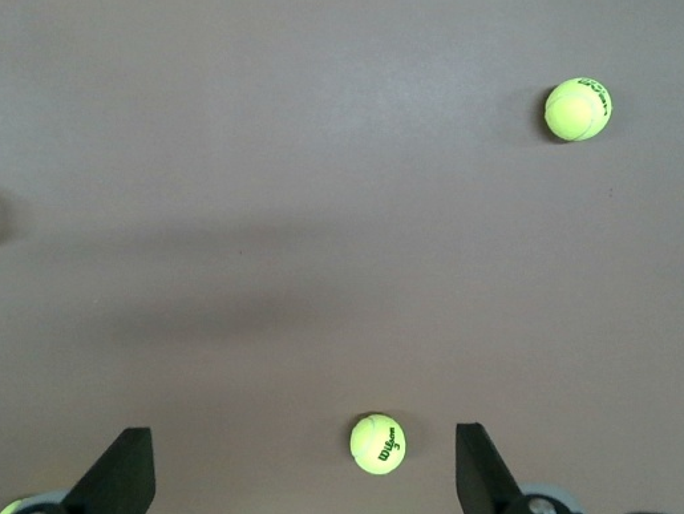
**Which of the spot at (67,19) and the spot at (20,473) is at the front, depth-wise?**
the spot at (67,19)

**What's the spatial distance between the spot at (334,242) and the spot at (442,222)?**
0.132 m

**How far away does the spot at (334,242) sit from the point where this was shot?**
0.616 m

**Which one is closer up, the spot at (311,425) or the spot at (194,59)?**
the spot at (194,59)

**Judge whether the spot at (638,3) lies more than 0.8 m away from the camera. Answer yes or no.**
no

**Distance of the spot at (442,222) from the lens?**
0.613 m

